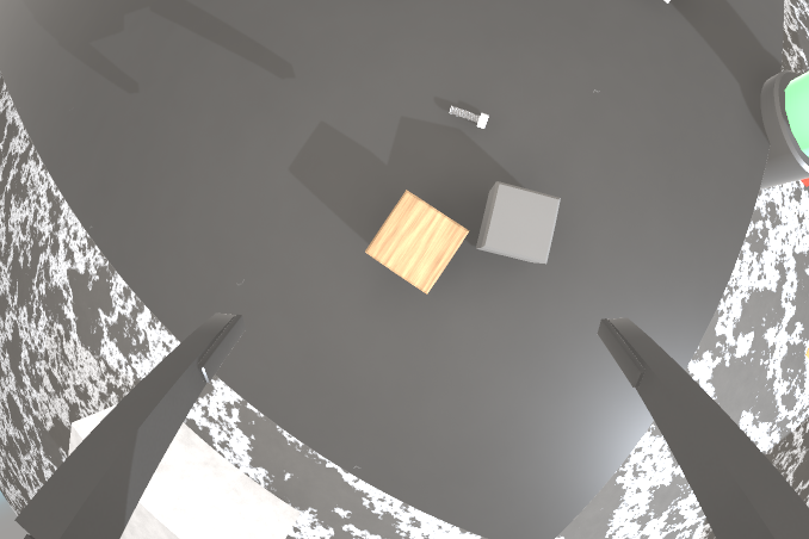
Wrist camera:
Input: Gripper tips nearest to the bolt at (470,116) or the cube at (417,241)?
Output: The cube, it's closer.
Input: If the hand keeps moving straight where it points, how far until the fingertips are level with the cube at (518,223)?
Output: 7.0 centimetres more.
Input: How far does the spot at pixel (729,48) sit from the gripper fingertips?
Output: It's 31.3 centimetres.
